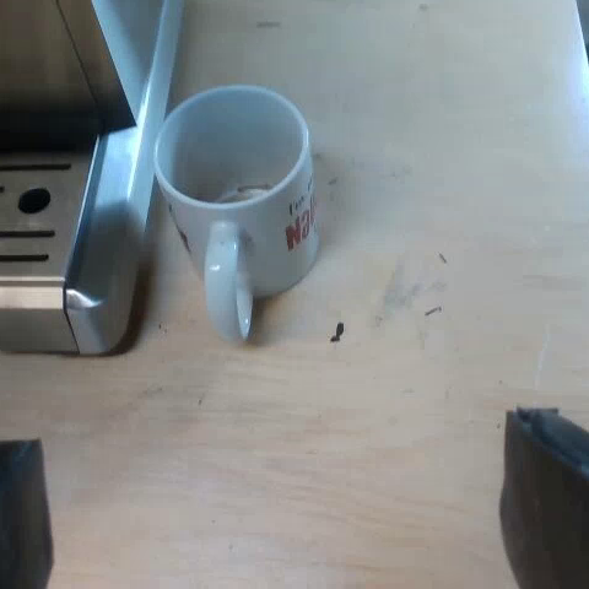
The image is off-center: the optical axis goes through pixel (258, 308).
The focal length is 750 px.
Compute the position of the white mug relative to the camera in cm. Axis convention: x right, y down, z forward.
(-1.5, -9.3, 43.3)
